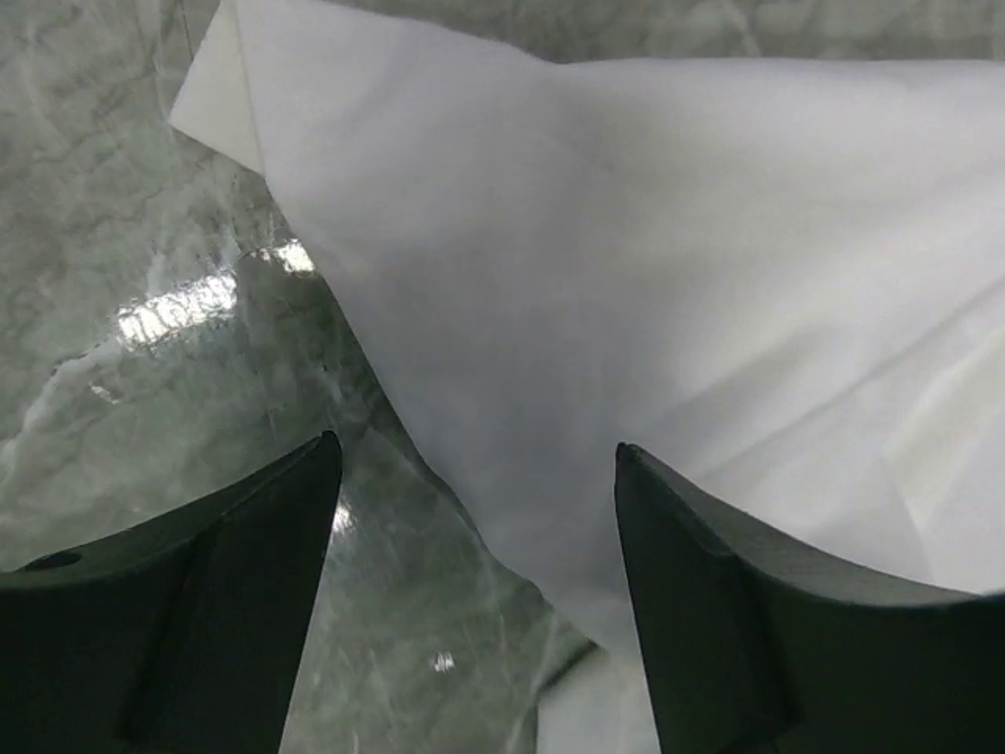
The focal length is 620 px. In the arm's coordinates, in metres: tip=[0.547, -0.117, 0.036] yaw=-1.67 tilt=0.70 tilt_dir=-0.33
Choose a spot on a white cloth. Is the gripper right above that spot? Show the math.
White cloth: pixel (727, 266)
Spot straight below the gripper: (469, 440)
Gap right in the image ≈ 0.068 m
Gap up in the image ≈ 0.045 m
Image right, in the arm's axes = (cos(yaw), sin(yaw)) = (cos(-1.67), sin(-1.67)) = (-0.099, -0.995)
Image up, in the arm's axes = (-sin(yaw), cos(yaw)) = (0.995, -0.099)
Move = gap right · image right + gap up · image up = 0.068 · (-0.099, -0.995) + 0.045 · (0.995, -0.099) = (0.038, -0.072) m
Target = tip + move = (0.547, -0.117) + (0.038, -0.072) = (0.585, -0.189) m
Length of the move = √(0.038² + (-0.072)²) = 0.081 m
Lined up (within 0.02 m)? 0.081 ≥ 0.02, so no
